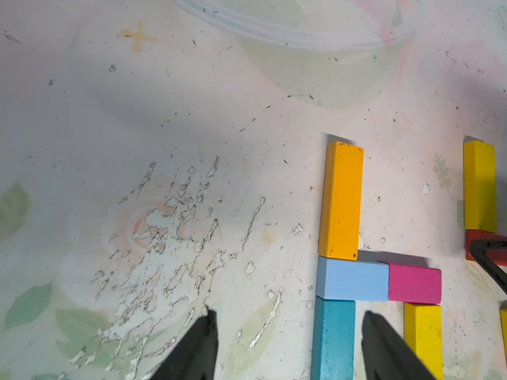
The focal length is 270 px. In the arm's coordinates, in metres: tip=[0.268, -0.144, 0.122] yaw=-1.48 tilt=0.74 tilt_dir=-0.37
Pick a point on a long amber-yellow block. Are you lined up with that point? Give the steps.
Long amber-yellow block: pixel (341, 205)
Going straight down, the gripper lands at: (235, 261)
Gap right in the picture ≈ 0.082 m
Gap up in the picture ≈ 0.039 m
Picture right, in the arm's axes = (cos(yaw), sin(yaw)) = (cos(-1.48), sin(-1.48)) = (0.091, -0.996)
Picture up, in the arm's axes = (-sin(yaw), cos(yaw)) = (0.996, 0.091)
Move = gap right × picture right + gap up × picture up = 0.082 × (0.091, -0.996) + 0.039 × (0.996, 0.091) = (0.046, -0.078) m
New position = tip + move = (0.268, -0.144) + (0.046, -0.078) = (0.314, -0.222) m
Length of the move = √(0.046² + (-0.078)²) = 0.091 m
Lined up (within 0.02 m)? 0.091 ≥ 0.02, so no
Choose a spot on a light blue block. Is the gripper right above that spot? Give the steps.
Light blue block: pixel (354, 281)
Going straight down, the gripper lands at: (235, 261)
Gap right in the picture ≈ 0.092 m
Gap up in the picture ≈ -0.017 m
Picture right, in the arm's axes = (cos(yaw), sin(yaw)) = (cos(-1.48), sin(-1.48)) = (0.091, -0.996)
Picture up, in the arm's axes = (-sin(yaw), cos(yaw)) = (0.996, 0.091)
Move = gap right × picture right + gap up × picture up = 0.092 × (0.091, -0.996) + (-0.017) × (0.996, 0.091) = (-0.009, -0.093) m
New position = tip + move = (0.268, -0.144) + (-0.009, -0.093) = (0.259, -0.237) m
Length of the move = √((-0.009)² + (-0.093)²) = 0.093 m
Lined up (within 0.02 m)? 0.093 ≥ 0.02, so no
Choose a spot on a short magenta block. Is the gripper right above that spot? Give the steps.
Short magenta block: pixel (415, 285)
Going straight down, the gripper lands at: (235, 261)
Gap right in the picture ≈ 0.154 m
Gap up in the picture ≈ -0.026 m
Picture right, in the arm's axes = (cos(yaw), sin(yaw)) = (cos(-1.48), sin(-1.48)) = (0.091, -0.996)
Picture up, in the arm's axes = (-sin(yaw), cos(yaw)) = (0.996, 0.091)
Move = gap right × picture right + gap up × picture up = 0.154 × (0.091, -0.996) + (-0.026) × (0.996, 0.091) = (-0.012, -0.156) m
New position = tip + move = (0.268, -0.144) + (-0.012, -0.156) = (0.256, -0.300) m
Length of the move = √((-0.012)² + (-0.156)²) = 0.156 m
Lined up (within 0.02 m)? 0.156 ≥ 0.02, so no
